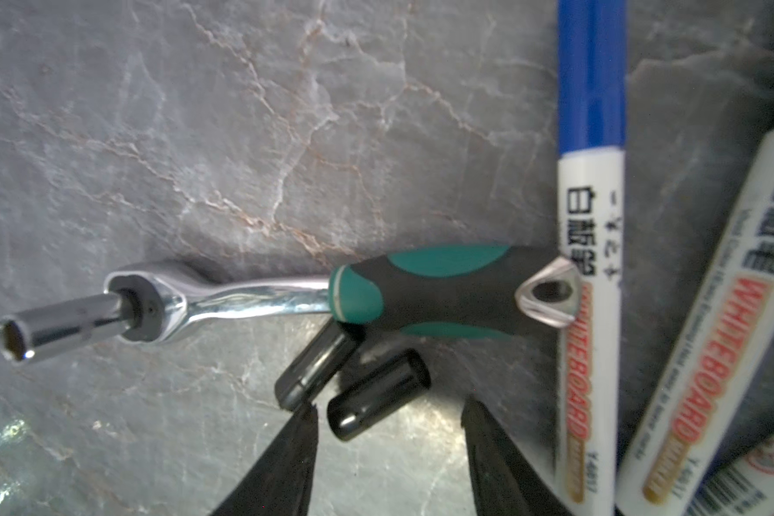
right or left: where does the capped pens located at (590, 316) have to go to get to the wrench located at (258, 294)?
left
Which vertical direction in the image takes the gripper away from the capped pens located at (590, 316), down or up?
down
